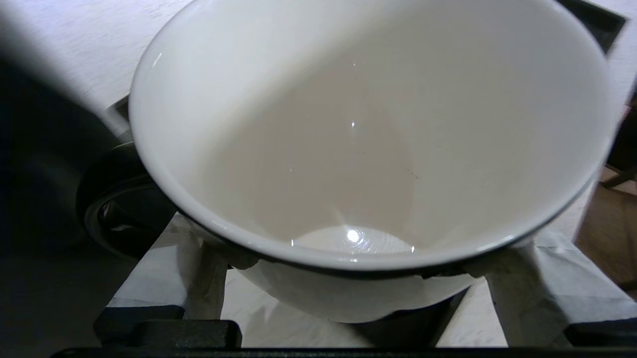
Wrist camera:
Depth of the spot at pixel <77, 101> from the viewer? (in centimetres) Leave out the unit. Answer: 25.9
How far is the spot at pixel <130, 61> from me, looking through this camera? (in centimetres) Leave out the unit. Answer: 27.8
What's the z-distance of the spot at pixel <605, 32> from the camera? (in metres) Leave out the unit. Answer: 0.301
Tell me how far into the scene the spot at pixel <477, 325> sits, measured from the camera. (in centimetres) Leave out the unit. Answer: 17.9
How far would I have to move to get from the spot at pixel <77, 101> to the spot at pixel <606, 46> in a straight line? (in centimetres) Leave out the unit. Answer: 46.2
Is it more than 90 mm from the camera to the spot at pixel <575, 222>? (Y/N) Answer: Y
